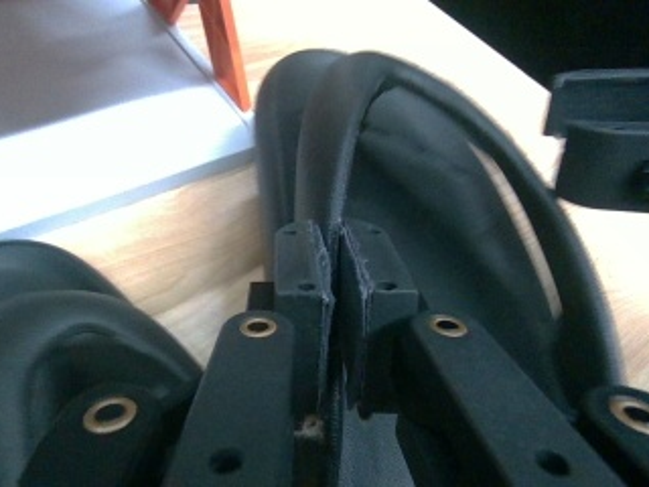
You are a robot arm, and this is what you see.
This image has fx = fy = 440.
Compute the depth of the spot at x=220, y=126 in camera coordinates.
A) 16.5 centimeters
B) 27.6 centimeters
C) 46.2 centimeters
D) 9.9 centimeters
B
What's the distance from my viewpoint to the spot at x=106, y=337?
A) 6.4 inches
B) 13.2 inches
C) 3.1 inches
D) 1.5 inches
A
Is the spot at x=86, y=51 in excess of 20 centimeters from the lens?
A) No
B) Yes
B
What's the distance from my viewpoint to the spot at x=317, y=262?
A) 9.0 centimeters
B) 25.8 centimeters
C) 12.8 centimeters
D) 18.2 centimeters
A
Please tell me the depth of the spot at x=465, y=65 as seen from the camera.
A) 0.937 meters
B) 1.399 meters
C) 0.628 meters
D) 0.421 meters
D
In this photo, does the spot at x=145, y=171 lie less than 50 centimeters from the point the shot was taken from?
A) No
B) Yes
B
